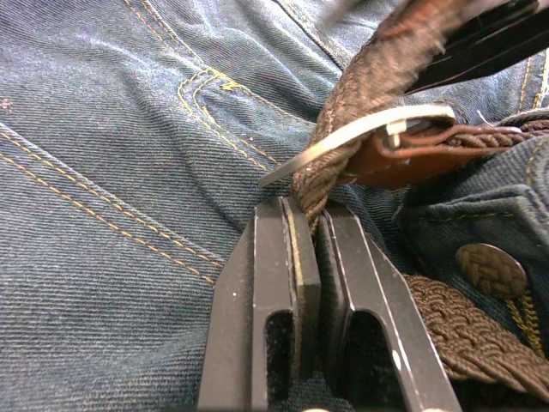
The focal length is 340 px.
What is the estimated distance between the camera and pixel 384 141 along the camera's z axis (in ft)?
0.23

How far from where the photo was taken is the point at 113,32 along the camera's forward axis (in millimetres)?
153

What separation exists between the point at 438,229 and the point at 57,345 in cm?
9.8

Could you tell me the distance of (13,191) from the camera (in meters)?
0.10

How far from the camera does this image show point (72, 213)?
0.10 meters

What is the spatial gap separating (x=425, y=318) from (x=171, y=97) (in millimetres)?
114

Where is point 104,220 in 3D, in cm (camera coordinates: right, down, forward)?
(-4.9, 0.5, 9.8)

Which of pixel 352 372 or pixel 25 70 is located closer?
pixel 352 372

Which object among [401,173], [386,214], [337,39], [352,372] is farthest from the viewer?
[337,39]

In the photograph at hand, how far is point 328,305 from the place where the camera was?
2.45 inches

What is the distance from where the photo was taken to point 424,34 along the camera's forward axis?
0.219 feet

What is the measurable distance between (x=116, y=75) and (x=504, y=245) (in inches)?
5.65

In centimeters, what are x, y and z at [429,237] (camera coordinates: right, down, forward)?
(4.3, 0.9, 9.1)

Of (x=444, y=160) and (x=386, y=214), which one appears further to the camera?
(x=386, y=214)

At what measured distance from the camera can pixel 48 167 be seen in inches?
4.09

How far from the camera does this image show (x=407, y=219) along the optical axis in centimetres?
9.8

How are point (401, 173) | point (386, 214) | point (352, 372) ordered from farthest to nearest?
point (386, 214), point (401, 173), point (352, 372)

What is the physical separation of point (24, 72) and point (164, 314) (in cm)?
10.9

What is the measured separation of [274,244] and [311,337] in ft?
0.06

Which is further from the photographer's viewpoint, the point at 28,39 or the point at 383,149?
the point at 28,39

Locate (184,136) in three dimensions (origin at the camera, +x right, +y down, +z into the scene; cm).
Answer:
(-3.1, -2.3, 11.7)

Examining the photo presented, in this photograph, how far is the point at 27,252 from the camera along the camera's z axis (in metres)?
0.09

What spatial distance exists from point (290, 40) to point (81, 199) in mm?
135
